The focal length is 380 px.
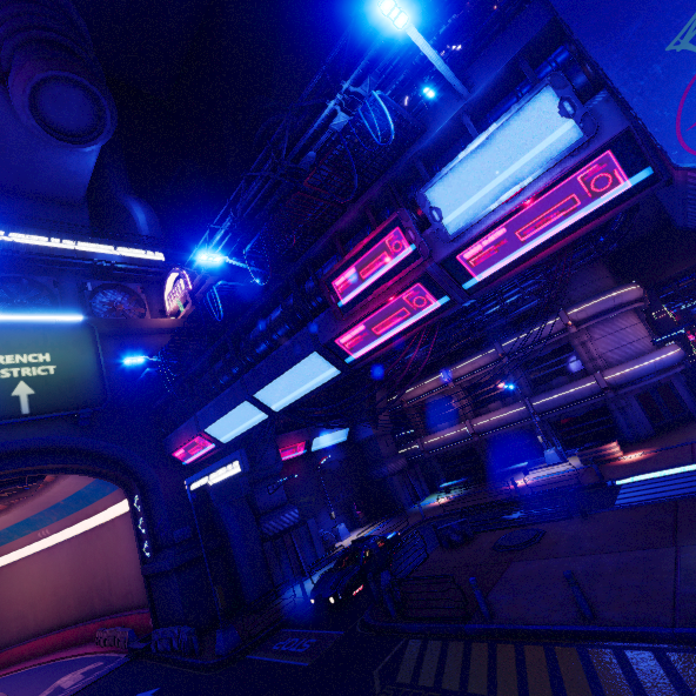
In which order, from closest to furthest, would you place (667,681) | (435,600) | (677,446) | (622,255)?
(667,681), (435,600), (677,446), (622,255)

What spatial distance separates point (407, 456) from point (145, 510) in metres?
21.4

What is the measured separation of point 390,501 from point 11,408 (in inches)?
1016

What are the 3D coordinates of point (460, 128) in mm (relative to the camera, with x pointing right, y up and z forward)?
(3007, 5897, 10161)

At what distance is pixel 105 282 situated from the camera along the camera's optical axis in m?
26.8

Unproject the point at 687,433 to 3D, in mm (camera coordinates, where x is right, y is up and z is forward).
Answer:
(19031, -4789, 21539)

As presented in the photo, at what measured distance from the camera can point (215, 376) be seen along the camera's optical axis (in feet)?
60.1

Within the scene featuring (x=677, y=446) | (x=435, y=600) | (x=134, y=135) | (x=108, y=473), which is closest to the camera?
(x=435, y=600)

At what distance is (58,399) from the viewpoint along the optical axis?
1947cm

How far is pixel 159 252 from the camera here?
1157 inches

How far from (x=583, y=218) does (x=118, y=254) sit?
1135 inches

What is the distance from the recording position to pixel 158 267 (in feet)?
96.2

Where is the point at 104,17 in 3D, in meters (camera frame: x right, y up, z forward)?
(-31.70, 42.94, 48.06)

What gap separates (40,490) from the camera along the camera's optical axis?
2714 cm

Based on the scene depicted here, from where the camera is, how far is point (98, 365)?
70.6 ft

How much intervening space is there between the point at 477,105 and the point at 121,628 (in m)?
32.7

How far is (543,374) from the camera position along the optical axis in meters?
27.9

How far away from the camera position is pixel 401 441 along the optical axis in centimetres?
3585

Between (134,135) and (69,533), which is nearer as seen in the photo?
(69,533)

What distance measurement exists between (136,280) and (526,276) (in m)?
28.0

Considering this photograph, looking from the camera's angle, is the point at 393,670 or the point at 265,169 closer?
the point at 393,670

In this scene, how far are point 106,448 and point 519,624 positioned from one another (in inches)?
852

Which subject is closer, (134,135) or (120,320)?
(120,320)
